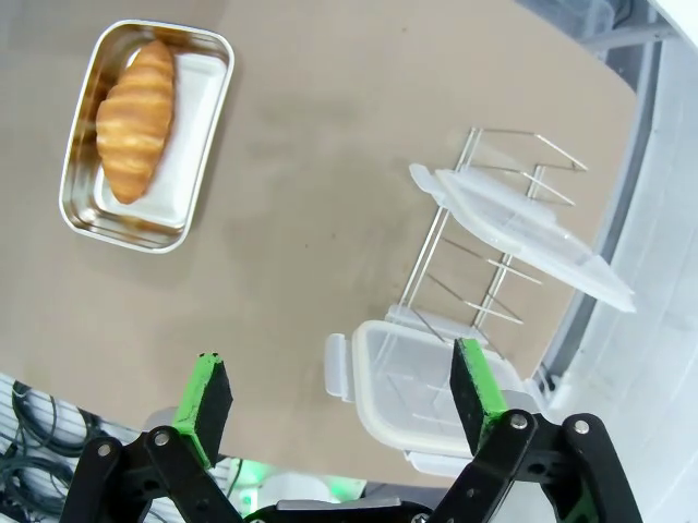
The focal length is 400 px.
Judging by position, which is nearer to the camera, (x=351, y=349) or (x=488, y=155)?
(x=351, y=349)

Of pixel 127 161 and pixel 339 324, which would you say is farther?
pixel 339 324

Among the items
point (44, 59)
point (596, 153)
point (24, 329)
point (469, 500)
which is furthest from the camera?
point (596, 153)

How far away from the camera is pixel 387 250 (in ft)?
1.250

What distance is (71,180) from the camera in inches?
11.04

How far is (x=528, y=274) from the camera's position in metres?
0.418

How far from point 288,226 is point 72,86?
267 mm

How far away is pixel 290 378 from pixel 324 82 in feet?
0.957

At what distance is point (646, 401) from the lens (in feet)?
3.467

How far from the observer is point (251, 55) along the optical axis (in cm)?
31.5

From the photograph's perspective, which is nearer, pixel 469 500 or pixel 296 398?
pixel 469 500

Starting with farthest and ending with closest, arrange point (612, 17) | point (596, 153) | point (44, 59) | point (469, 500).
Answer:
point (612, 17) > point (596, 153) > point (44, 59) > point (469, 500)

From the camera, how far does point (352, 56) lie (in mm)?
331

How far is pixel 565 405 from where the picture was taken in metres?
1.431

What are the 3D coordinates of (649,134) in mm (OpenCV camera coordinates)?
(1270, -577, 1297)

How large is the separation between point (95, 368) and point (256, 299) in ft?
0.672

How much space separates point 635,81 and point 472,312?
170.6cm

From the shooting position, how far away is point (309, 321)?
0.384 metres

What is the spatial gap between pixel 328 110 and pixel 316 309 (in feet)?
0.620

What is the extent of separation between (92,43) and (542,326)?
58.6 cm

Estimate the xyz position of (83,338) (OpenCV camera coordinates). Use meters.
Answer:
(-0.288, 0.074, 0.350)

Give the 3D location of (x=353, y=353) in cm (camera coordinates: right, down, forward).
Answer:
(0.0, 7.0, 32.4)

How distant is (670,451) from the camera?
0.871m
